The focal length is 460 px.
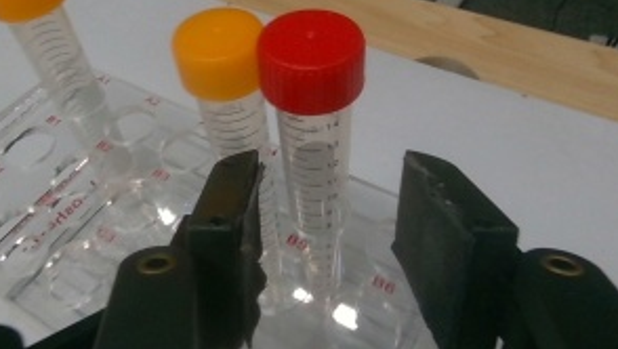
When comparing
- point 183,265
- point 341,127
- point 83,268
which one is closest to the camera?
point 183,265

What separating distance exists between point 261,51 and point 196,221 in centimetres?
3.4

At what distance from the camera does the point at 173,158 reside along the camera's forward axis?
0.143 metres

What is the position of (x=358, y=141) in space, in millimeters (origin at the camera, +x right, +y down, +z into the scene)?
(25, -17, 239)

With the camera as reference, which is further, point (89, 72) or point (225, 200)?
point (89, 72)

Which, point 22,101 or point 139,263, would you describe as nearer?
point 139,263

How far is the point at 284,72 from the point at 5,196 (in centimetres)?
10.5

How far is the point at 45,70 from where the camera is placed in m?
0.138

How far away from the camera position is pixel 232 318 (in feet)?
0.251

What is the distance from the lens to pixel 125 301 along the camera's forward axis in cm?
6.1

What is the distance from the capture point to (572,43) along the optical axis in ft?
1.047

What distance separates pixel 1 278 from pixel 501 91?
0.250 m

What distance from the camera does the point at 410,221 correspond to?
97 mm

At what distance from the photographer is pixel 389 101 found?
0.257 m

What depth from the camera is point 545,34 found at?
326 mm

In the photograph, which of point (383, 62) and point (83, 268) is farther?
point (383, 62)

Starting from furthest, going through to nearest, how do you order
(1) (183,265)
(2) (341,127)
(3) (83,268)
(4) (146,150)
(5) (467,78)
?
(5) (467,78), (4) (146,150), (3) (83,268), (2) (341,127), (1) (183,265)

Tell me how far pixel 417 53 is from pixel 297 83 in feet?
0.827

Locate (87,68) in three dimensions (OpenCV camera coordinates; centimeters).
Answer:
(-7.3, -3.5, 14.5)

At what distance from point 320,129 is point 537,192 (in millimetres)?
164

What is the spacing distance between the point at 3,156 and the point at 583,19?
1569 millimetres

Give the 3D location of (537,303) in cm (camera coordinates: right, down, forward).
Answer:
(3.1, 1.7, 6.4)

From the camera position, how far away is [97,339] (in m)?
0.054
